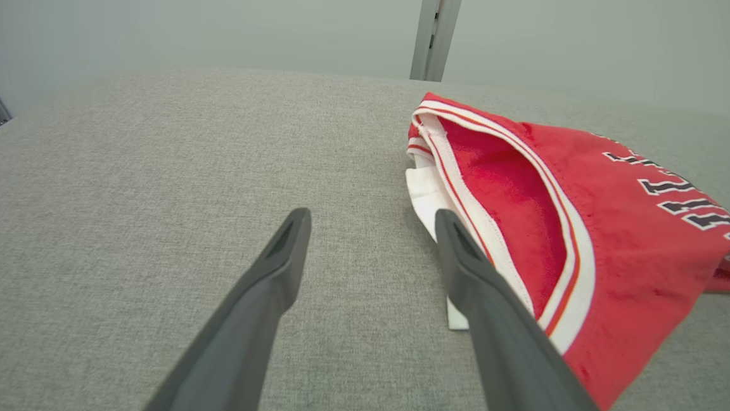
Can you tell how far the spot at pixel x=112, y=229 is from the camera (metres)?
0.185 m from the camera.

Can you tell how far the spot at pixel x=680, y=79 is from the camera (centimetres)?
It's about 72.8 cm away.

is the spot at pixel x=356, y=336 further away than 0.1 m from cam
yes

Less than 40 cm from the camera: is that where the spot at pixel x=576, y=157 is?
yes

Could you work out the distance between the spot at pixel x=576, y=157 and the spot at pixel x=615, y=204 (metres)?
Around 0.042 m.

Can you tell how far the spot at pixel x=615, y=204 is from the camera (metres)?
It's about 0.183 m away.

